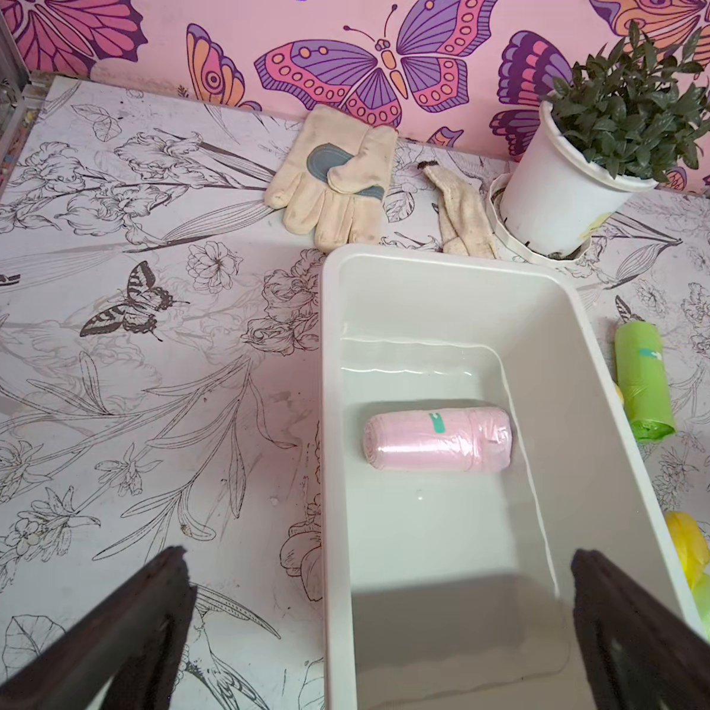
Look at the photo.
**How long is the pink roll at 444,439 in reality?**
Approx. 13.7 centimeters.

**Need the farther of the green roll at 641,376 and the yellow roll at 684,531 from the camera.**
The green roll.

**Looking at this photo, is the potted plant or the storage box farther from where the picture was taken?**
The potted plant.

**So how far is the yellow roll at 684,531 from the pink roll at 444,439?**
Approx. 24.0 centimeters.

